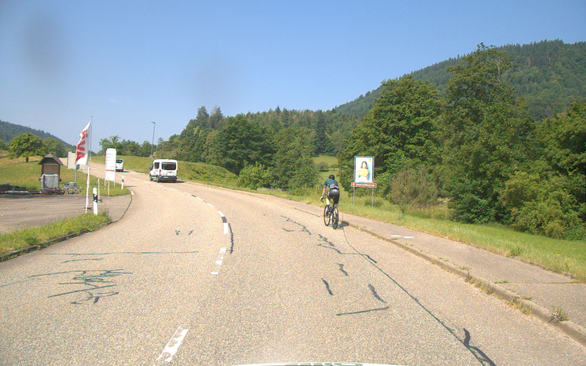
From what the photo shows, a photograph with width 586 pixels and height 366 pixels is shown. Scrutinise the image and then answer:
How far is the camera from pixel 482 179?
153 feet

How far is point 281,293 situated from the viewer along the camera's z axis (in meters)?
6.85

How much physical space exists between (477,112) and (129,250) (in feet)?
154

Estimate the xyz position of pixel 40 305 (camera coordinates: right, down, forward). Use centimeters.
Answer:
(-323, 150, 618)

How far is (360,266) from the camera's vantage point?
9.03m

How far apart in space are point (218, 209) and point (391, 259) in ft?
51.7

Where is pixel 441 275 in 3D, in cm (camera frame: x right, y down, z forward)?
(240, 152, 822)

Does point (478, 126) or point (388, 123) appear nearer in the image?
point (478, 126)

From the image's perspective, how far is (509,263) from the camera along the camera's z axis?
9030mm

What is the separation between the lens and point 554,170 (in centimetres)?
3866

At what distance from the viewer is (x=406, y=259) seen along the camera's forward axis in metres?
9.81

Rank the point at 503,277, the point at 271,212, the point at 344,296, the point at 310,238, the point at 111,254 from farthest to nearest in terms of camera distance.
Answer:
the point at 271,212 > the point at 310,238 > the point at 111,254 > the point at 503,277 > the point at 344,296

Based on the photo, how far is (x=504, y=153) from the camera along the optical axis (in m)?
44.4

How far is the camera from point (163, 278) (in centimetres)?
781

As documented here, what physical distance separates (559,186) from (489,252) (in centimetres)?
3123

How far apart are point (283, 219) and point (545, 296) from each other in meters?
13.3

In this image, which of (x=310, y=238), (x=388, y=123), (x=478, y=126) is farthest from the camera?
(x=388, y=123)

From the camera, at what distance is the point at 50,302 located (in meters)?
6.36

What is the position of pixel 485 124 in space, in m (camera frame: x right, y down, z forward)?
(18.10, -5.11, 47.44)

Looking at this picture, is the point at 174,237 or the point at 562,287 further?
the point at 174,237

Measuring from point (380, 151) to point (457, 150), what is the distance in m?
25.4

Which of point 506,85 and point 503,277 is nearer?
point 503,277

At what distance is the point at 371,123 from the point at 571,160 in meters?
43.0
